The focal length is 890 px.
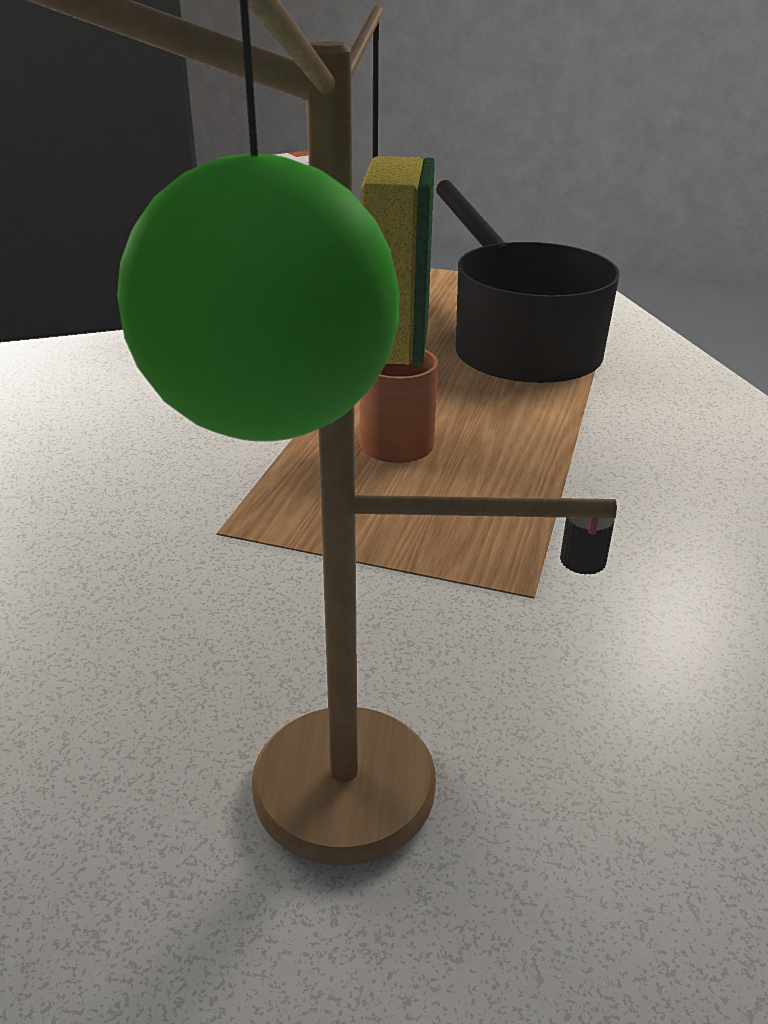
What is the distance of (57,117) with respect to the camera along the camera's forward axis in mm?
1985

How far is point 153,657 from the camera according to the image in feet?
1.941

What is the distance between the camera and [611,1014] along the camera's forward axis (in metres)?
0.405

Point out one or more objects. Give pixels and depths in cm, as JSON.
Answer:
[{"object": "ball", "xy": [258, 297], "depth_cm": 18.3}, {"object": "mug", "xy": [400, 412], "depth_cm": 76.8}]

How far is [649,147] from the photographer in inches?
122.91

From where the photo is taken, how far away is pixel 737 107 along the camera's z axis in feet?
9.737

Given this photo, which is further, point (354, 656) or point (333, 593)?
point (354, 656)

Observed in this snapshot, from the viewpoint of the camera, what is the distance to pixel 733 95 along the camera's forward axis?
2.953m

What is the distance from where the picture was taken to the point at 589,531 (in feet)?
1.287

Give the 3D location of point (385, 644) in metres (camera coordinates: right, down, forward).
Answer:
(0.001, 0.090, 0.604)

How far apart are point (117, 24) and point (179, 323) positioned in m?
0.164

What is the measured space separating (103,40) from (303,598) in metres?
1.771

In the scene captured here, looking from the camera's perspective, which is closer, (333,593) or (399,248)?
(333,593)

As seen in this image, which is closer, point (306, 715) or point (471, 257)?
point (306, 715)

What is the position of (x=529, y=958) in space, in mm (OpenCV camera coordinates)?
(70, 214, 426)

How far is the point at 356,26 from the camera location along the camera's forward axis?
3234 millimetres

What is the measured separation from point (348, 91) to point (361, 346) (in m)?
0.145

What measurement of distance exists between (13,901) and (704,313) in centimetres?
299.7
